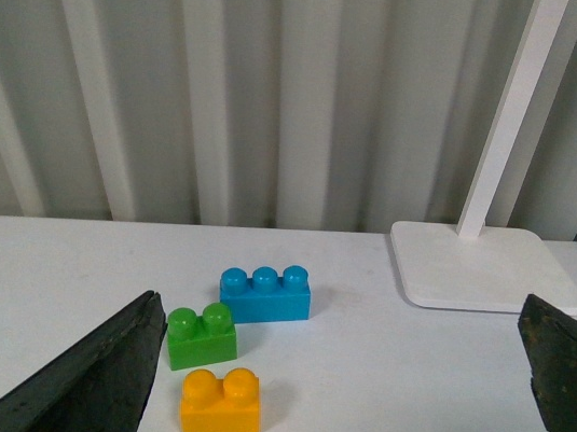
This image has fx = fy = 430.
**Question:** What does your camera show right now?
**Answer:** I see three toy bricks, one blue, one green and one yellow-orange, on a white table between my dark gripper fingers, with a grey curtain behind.

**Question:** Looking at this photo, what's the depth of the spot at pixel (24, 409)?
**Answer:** 6.3 cm

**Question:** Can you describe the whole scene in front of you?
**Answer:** A white tabletop holds a blue, a green and a yellow-orange toy brick, all with rounded studs on top. To the right, a white post rises from a flat white base, and a grey curtain hangs behind the table. Dark textured gripper fingers show at the lower left and lower right edges.

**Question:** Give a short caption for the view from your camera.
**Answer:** Three colourful toy bricks on a white table in front of a grey curtain.

